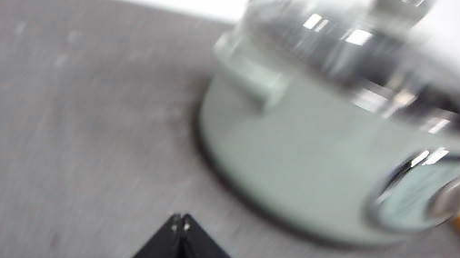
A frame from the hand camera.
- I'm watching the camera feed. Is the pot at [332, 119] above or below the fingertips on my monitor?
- above
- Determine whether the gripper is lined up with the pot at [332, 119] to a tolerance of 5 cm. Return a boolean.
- false
